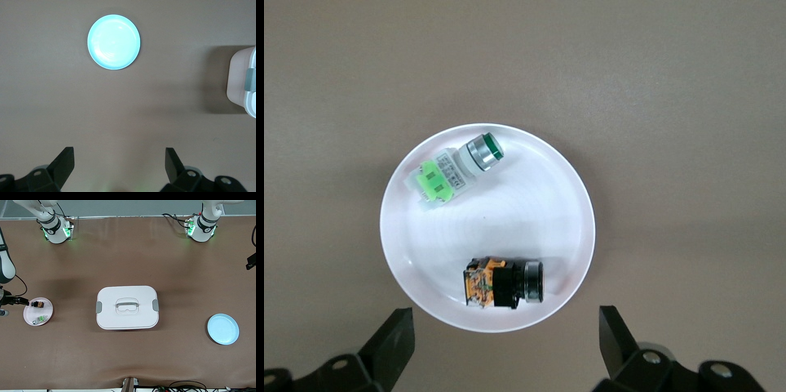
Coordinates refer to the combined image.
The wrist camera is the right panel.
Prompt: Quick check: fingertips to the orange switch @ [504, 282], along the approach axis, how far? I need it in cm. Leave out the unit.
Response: 9.7

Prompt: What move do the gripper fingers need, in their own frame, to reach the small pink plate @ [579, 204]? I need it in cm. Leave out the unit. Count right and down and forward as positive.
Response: [+5.7, -4.1, +11.1]

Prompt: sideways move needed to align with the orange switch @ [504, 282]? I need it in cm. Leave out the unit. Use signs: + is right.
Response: -0.7

